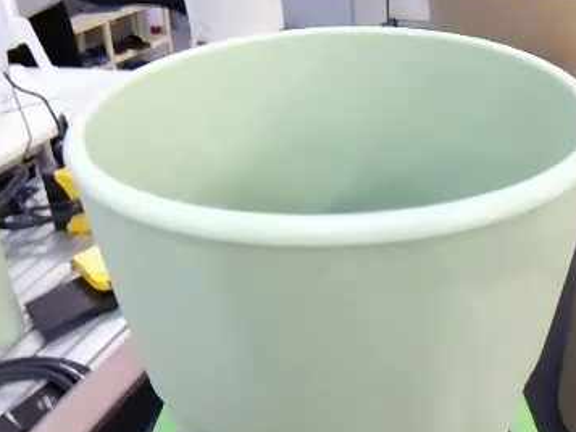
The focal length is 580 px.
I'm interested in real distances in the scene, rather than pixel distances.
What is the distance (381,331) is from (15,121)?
0.95m

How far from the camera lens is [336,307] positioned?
62 millimetres

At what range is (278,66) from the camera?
120 mm

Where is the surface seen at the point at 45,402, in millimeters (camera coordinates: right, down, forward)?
(-200, 150, 433)

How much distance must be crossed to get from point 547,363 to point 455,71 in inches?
7.42

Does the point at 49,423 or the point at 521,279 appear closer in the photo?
the point at 521,279

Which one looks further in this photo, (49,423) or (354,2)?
(354,2)

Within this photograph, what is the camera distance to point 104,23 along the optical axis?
2.93 m

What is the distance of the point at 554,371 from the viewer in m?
0.24

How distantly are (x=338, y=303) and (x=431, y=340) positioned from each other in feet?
0.04

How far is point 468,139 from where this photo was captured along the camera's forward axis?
11.4cm

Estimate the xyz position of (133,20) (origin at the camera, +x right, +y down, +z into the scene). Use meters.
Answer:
(-0.903, -1.126, 3.161)

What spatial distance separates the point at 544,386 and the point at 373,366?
0.21 metres

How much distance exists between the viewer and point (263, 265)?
60 mm

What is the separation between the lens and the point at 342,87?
0.405ft

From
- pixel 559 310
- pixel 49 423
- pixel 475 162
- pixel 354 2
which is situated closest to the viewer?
pixel 475 162

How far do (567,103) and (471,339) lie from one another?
0.04 m

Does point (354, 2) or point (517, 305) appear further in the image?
point (354, 2)

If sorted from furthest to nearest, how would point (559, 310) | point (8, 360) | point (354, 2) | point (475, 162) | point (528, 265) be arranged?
point (354, 2) → point (8, 360) → point (559, 310) → point (475, 162) → point (528, 265)

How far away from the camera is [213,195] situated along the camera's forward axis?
12.4 centimetres

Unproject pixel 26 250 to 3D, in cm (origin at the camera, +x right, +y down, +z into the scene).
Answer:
(-32.2, 4.0, 66.9)

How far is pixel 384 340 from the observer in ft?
0.21
